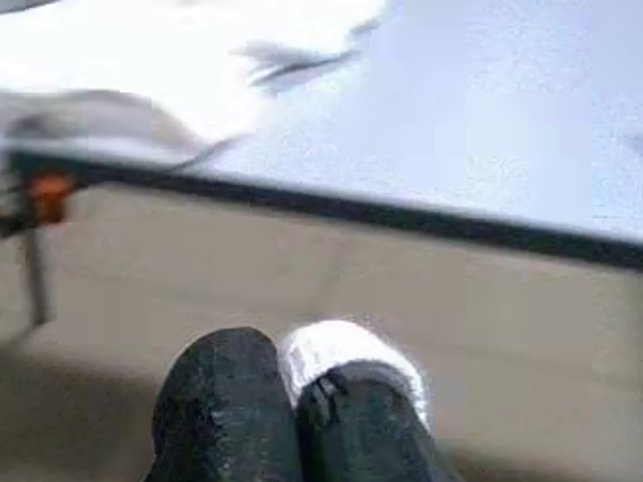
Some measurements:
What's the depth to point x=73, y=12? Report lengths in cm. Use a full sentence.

The range from the camera to point x=73, y=12 is 44.3 cm.

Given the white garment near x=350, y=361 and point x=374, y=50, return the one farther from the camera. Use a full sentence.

When the white garment near x=350, y=361 and point x=374, y=50 are compared by camera distance, the farther is point x=374, y=50.

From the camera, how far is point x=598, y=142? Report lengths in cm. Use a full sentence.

The camera is separated from point x=598, y=142 by 41.0 cm.

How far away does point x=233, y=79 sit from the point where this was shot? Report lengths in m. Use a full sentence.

From the lens, point x=233, y=79 is about 0.407 m away.

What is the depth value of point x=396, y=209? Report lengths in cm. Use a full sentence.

The range from the camera to point x=396, y=209 is 35.6 cm.

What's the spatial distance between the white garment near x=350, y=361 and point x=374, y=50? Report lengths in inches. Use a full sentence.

Measured point to point, the white garment near x=350, y=361 and point x=374, y=50 are 16.8 in apart.

